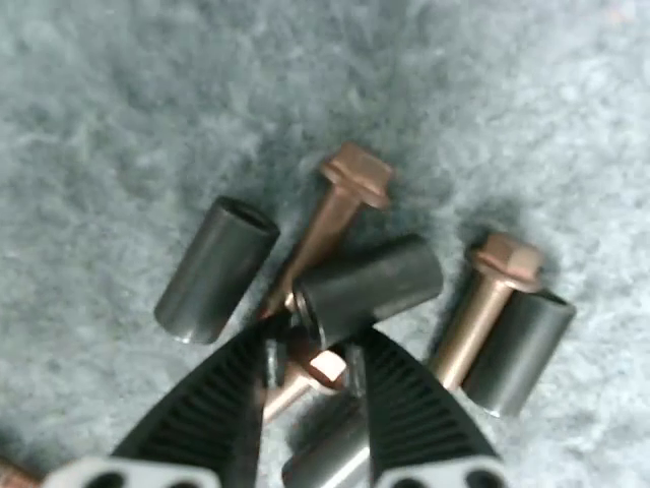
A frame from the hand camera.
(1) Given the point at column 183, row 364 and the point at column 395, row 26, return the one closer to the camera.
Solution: That would be the point at column 395, row 26.
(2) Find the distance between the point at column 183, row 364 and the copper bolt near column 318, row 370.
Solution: About 4.5 cm apart.
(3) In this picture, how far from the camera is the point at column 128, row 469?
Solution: 7.1 cm from the camera.
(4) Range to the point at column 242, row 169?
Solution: It's about 12.7 cm away.
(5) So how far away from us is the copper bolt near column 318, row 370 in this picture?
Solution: I'd estimate 13.5 cm.
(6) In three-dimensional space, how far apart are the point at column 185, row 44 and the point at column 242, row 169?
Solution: It comes to 3.4 cm.
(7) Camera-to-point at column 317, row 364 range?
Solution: Estimated at 13.4 cm.
